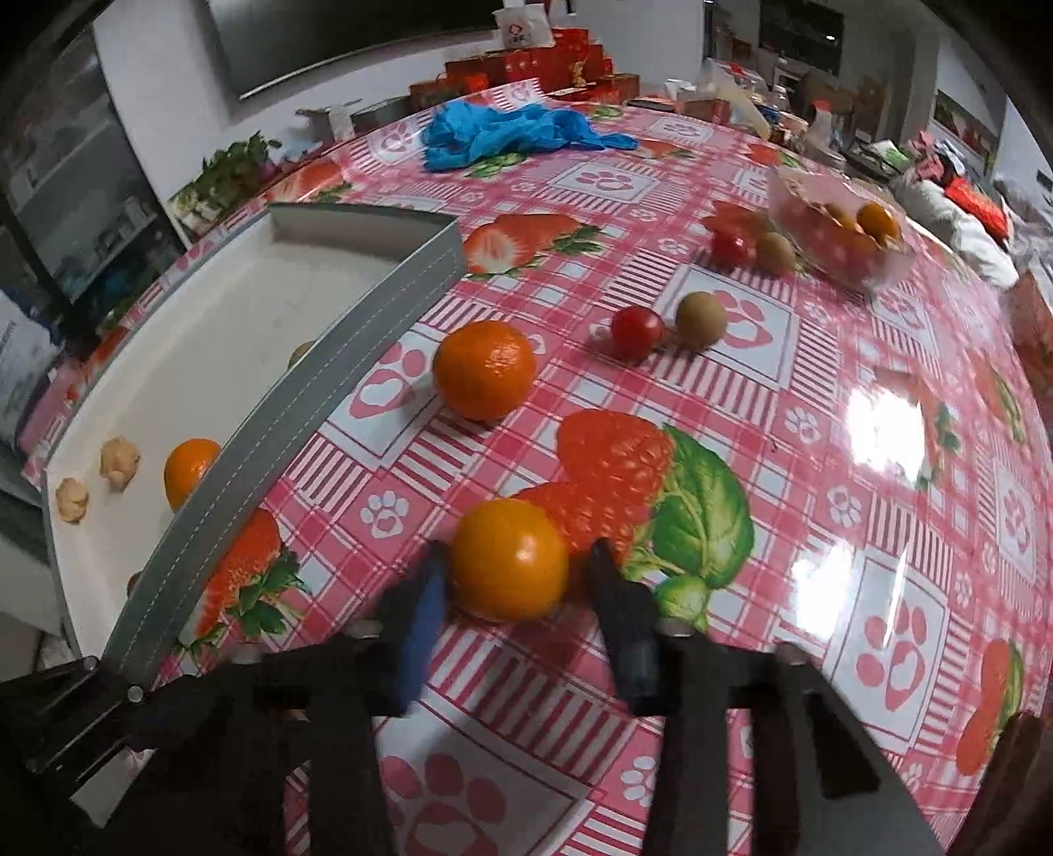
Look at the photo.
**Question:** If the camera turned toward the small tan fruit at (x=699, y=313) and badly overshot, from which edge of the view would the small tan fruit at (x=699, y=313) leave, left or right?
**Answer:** left

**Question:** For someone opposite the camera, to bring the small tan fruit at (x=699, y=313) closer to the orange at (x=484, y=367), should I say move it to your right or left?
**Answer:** right

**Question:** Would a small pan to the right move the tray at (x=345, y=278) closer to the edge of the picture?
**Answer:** yes

